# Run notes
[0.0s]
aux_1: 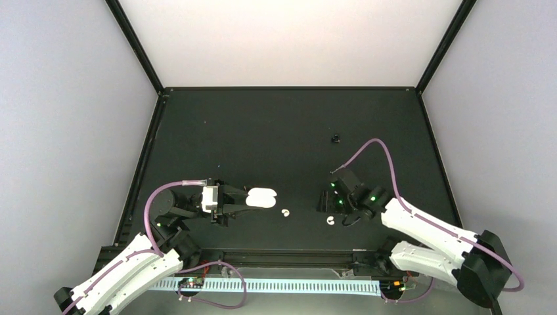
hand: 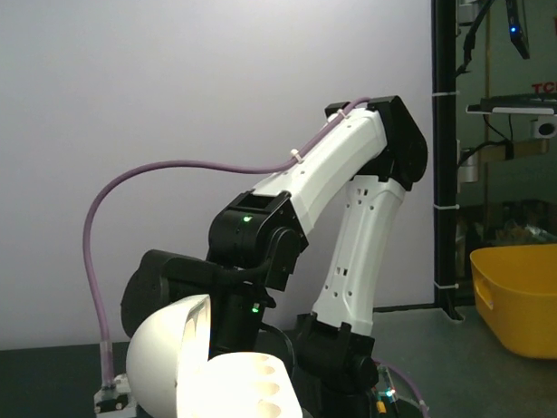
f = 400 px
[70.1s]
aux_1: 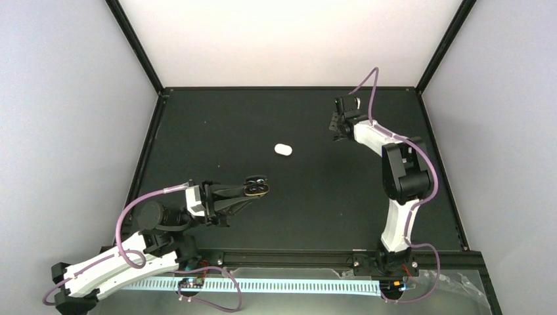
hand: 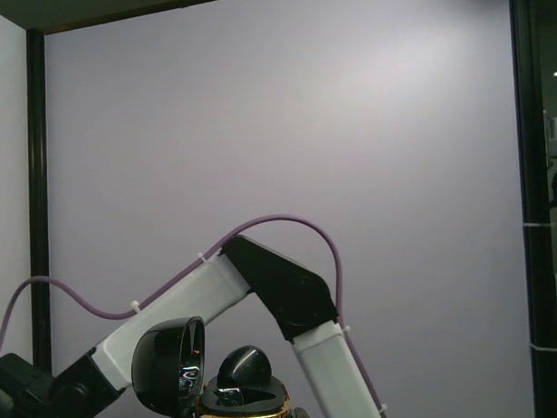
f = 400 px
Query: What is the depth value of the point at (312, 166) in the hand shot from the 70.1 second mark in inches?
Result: about 31.1 inches
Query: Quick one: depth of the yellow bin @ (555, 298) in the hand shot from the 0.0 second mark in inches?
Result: about 23.0 inches
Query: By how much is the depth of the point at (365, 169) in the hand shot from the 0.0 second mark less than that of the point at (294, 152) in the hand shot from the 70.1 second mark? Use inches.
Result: 11.4 inches
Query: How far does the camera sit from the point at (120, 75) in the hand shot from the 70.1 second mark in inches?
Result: about 34.4 inches
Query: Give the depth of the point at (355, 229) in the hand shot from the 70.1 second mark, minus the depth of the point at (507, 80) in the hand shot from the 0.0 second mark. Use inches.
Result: -64.3 inches
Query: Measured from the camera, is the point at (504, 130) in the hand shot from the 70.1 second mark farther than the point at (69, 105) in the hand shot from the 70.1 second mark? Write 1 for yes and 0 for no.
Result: 0
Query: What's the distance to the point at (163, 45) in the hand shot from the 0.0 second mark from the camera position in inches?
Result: about 28.1 inches
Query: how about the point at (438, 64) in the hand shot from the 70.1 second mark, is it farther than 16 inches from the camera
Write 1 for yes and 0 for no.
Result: 1
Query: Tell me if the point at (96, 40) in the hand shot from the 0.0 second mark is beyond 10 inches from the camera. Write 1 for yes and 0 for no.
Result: 1
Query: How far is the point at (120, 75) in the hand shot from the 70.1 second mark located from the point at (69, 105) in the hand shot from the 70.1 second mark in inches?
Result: about 5.9 inches
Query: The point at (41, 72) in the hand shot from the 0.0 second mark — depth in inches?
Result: about 28.0 inches
